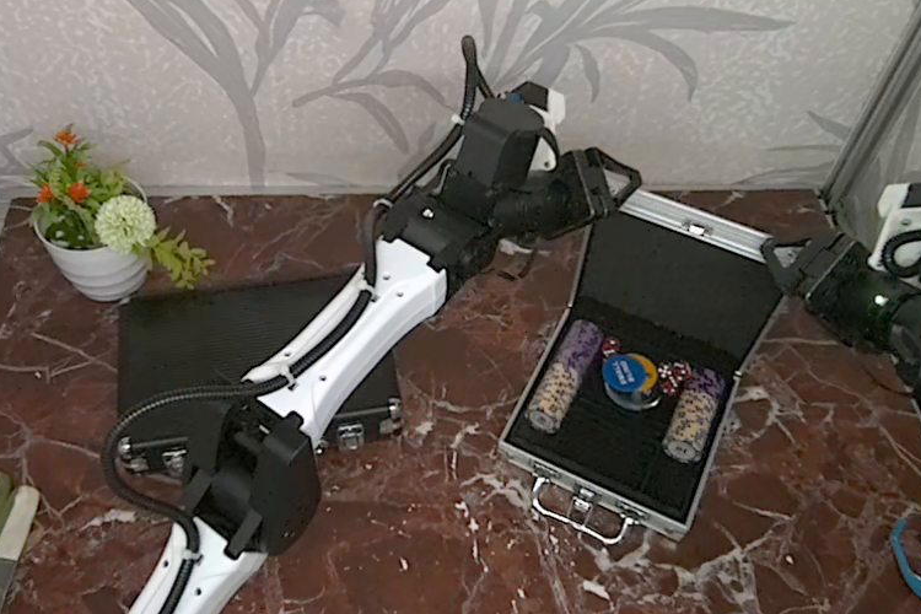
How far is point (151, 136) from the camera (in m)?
1.204
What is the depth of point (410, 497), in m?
0.954
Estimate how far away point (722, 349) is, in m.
0.996
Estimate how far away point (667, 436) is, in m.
0.965
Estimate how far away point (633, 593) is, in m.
0.890
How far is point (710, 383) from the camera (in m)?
0.990
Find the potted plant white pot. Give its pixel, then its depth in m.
(97, 225), 0.995 m
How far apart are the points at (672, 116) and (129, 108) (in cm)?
70.8
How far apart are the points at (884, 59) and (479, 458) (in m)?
0.704
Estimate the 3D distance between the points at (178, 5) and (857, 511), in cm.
92.6
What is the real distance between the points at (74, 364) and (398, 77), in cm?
52.6
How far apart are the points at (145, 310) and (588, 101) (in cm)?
61.9
